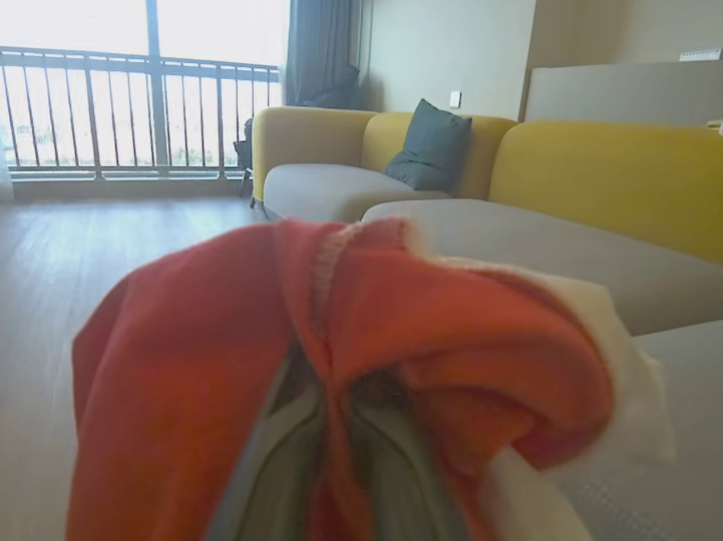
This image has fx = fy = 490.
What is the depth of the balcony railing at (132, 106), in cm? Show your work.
Actual size ≈ 78.7 cm
Edges: (132, 55), (132, 177)
Apparent size = 177 − 55 = 122 px
Depth = focal length × actual size / apparent size = 490 × 78.7 / 122 = 316.1 cm
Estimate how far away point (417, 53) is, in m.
2.855
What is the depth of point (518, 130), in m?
1.861
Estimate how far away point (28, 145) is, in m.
3.053
